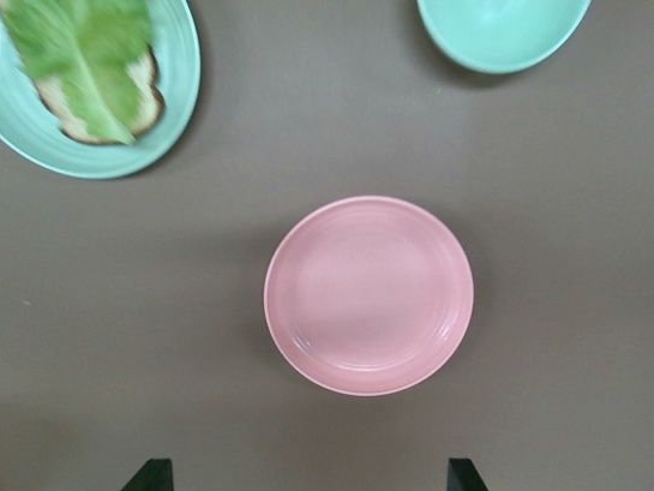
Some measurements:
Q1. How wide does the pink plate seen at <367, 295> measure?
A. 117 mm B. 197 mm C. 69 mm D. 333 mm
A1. B

